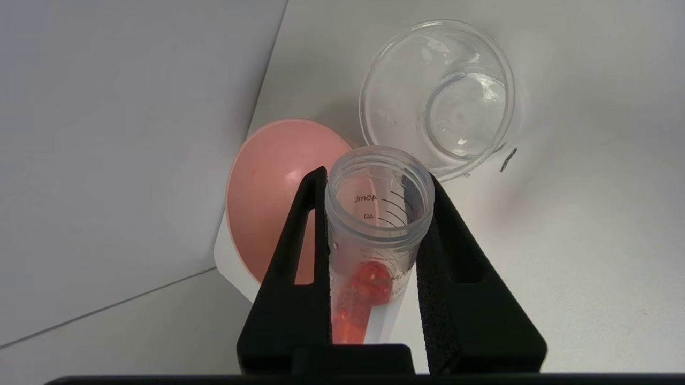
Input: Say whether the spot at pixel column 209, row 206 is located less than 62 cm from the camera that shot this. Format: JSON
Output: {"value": true}
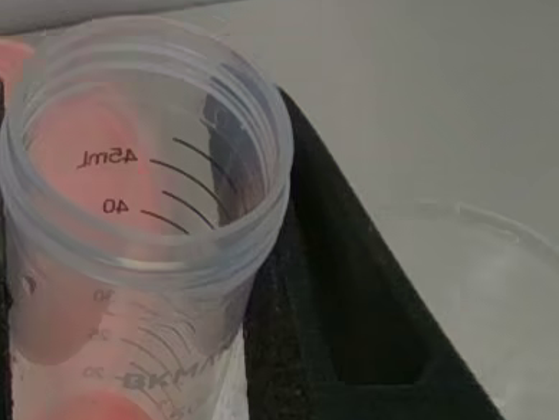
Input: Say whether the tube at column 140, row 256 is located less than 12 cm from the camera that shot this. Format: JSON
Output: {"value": true}
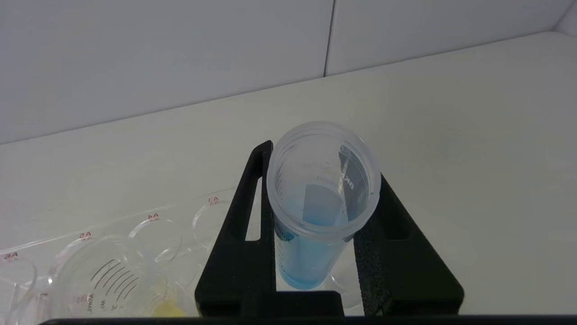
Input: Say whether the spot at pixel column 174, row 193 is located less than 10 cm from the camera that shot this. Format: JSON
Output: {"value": false}
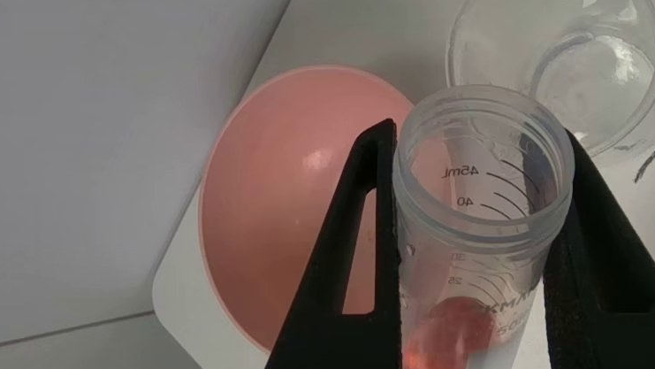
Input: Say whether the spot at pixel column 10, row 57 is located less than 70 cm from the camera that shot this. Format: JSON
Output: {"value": true}
